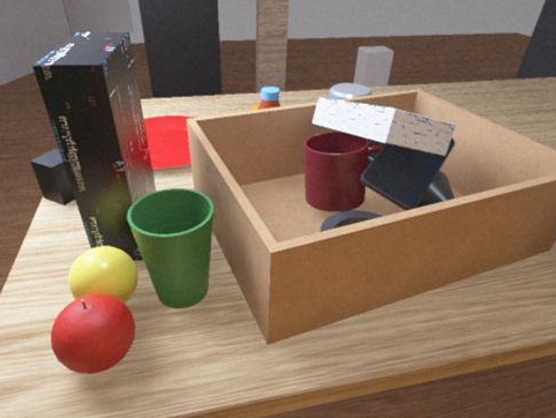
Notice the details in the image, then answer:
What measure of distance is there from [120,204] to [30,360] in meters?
0.17

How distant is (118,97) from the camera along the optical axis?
15.33 inches

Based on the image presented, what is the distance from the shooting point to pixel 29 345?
366mm

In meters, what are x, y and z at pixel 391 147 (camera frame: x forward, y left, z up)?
(0.521, -0.150, 0.081)

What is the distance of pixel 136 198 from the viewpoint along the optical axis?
0.45m

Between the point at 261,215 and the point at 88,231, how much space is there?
0.23 meters

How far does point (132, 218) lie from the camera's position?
368 mm

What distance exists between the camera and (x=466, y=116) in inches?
23.09

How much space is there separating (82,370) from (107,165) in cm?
19.5

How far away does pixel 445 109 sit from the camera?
619 millimetres

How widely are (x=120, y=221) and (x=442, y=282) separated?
37.4cm

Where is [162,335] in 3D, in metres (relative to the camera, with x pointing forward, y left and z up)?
(0.383, 0.116, -0.127)

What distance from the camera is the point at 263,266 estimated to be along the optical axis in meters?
0.34

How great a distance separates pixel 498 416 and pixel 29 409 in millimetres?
1099

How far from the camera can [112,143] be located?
38.2cm

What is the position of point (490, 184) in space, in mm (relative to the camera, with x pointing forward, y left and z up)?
(571, -306, 36)

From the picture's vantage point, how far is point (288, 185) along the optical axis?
62.6 centimetres

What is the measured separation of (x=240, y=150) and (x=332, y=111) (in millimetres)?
147
